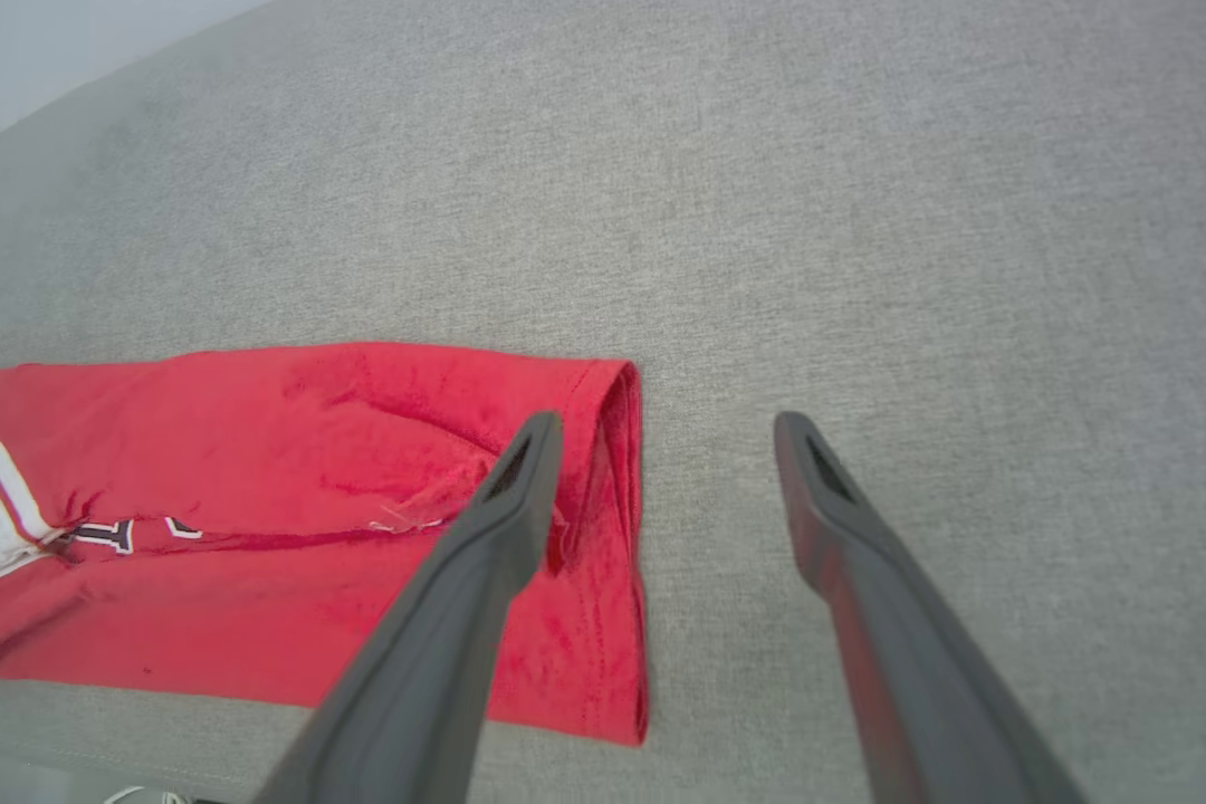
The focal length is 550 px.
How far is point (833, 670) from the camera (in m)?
0.17
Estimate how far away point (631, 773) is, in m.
0.18
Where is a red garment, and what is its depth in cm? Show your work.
Pixel: (281, 465)
Endpoints: (284, 703), (312, 348)
Apparent span = √((312 − 284)² + (703 − 348)²) = 356 px
Actual span ≈ 13.9 cm
Depth = focal length × actual span / apparent span = 550 × 13.9 / 356 = 21.5 cm
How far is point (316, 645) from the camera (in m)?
0.20
